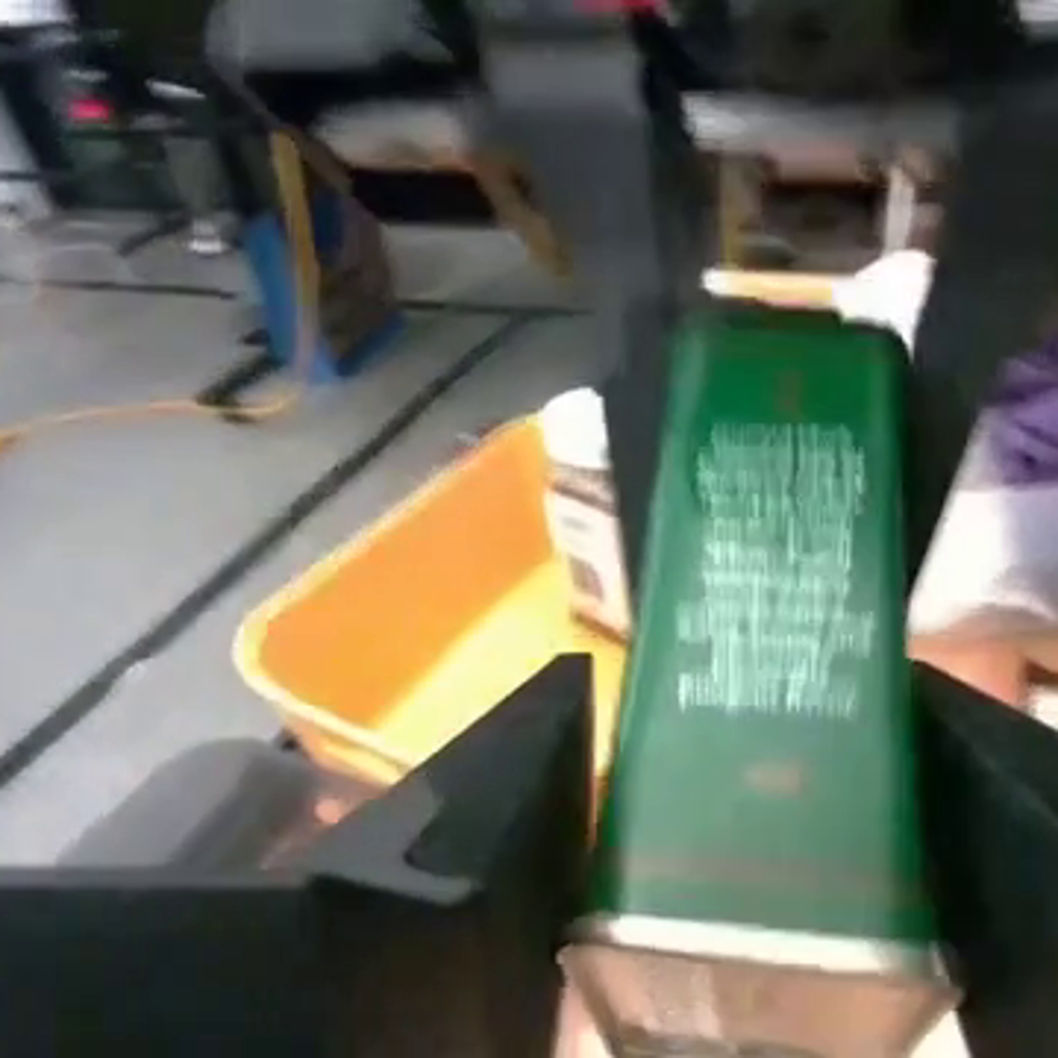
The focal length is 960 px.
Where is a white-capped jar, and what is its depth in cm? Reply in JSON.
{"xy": [577, 504], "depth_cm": 40.6}
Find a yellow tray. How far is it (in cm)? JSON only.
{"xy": [421, 618], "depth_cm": 42.5}
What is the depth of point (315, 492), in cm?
218.0
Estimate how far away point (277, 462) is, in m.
2.33
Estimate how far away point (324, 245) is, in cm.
261.5
